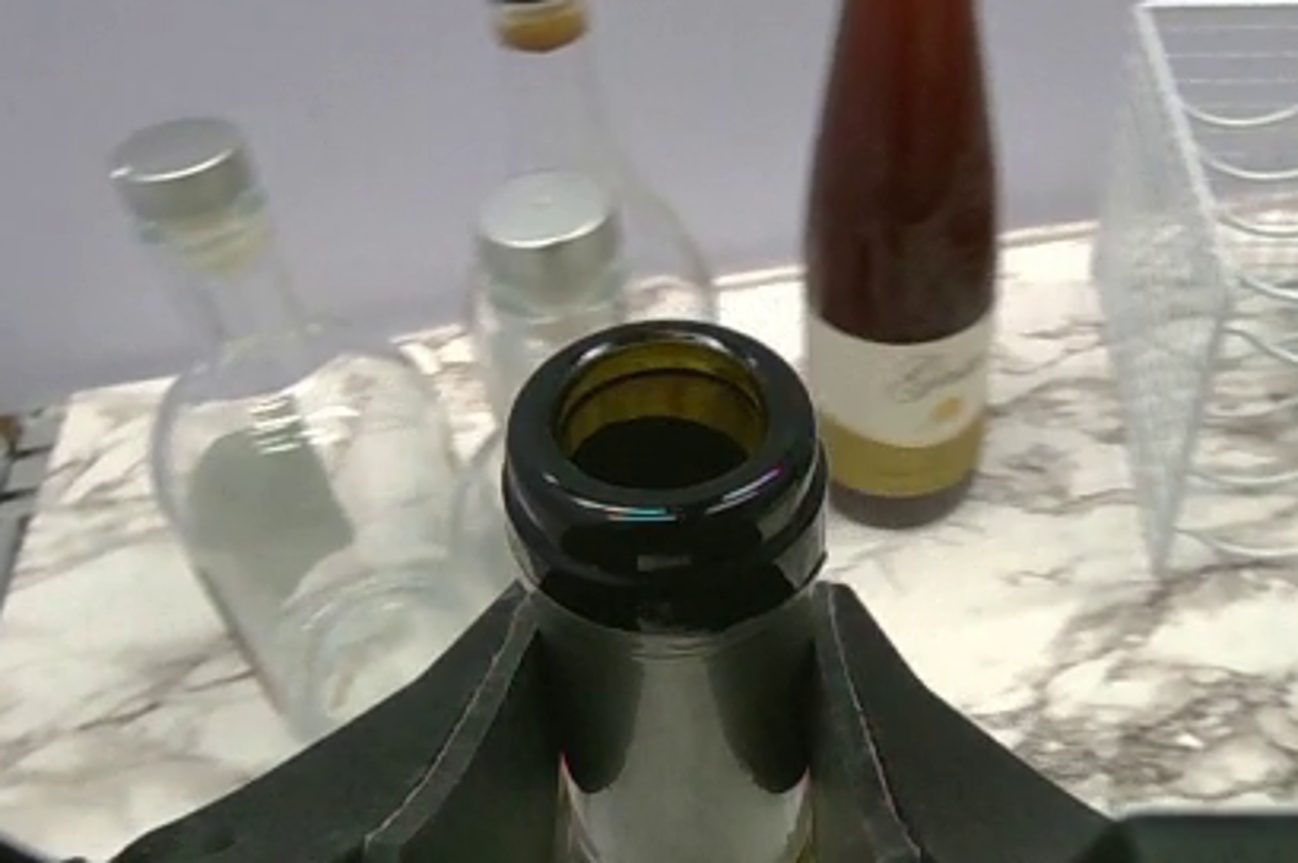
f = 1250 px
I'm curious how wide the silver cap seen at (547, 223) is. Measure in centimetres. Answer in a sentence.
The span of the silver cap seen at (547, 223) from edge to edge is 3.3 centimetres.
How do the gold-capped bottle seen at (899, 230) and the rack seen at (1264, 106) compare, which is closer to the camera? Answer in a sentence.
For the gold-capped bottle seen at (899, 230) versus the rack seen at (1264, 106), closer to the camera is the gold-capped bottle.
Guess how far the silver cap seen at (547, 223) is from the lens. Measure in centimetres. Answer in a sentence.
Along the camera's viewing axis, the silver cap seen at (547, 223) is 28.4 centimetres out.
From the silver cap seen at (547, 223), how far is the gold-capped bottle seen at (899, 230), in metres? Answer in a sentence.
The Euclidean distance from the silver cap seen at (547, 223) to the gold-capped bottle seen at (899, 230) measures 0.177 metres.
